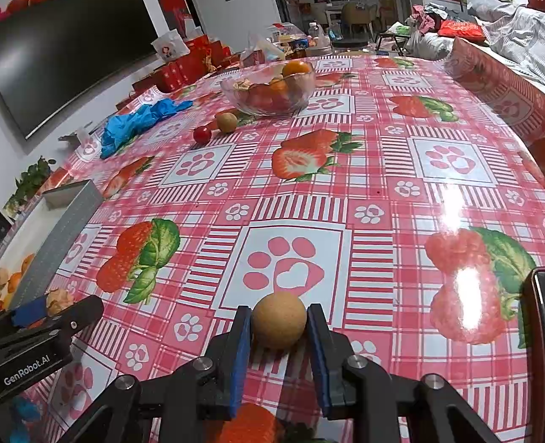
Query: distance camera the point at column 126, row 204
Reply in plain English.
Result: Roughly 10.3 inches.
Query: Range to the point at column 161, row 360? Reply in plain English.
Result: The point at column 161, row 360 sits about 5.0 inches away.
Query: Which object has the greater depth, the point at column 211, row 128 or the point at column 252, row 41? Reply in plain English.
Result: the point at column 252, row 41
